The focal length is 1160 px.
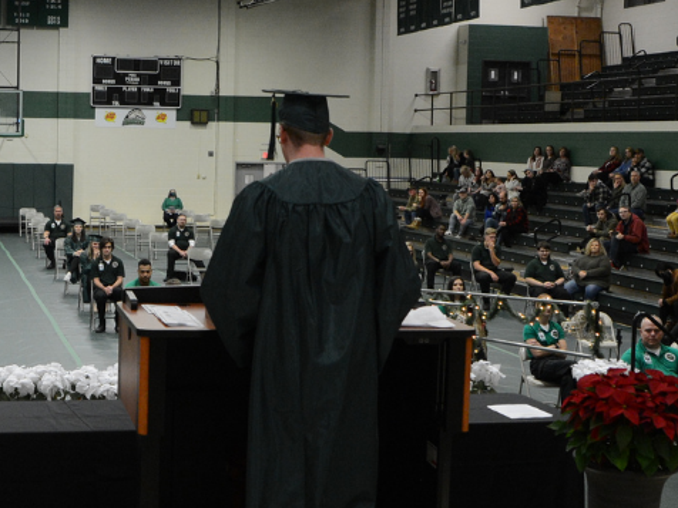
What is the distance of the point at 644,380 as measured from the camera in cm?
503

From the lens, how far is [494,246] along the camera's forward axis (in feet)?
62.4

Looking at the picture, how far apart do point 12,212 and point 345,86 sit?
958 cm

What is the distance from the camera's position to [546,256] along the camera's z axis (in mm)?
16537

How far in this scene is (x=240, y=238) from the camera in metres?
3.53

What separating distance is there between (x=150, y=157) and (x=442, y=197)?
778cm

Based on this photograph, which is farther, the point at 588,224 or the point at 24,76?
the point at 24,76

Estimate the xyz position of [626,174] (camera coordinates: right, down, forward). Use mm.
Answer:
(5018, -1439, 21779)

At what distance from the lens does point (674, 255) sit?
727 inches

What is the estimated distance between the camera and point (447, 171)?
28848 millimetres

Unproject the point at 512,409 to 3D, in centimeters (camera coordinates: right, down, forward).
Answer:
(89, 82, 639)

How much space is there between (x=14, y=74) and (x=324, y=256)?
26935 mm

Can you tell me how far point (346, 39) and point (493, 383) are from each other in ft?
76.3

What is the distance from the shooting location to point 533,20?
31848 millimetres

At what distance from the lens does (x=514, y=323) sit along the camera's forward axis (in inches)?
640

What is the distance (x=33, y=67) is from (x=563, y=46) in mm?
13619

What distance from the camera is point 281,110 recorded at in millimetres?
3722

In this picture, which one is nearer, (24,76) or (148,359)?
(148,359)

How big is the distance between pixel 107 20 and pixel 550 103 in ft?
36.5

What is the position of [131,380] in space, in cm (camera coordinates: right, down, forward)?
(-78, 48, 430)

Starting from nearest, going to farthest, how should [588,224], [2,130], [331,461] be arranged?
[331,461] < [588,224] < [2,130]

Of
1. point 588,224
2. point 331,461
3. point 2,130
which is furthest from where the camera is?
point 2,130

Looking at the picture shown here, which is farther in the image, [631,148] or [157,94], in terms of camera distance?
[157,94]
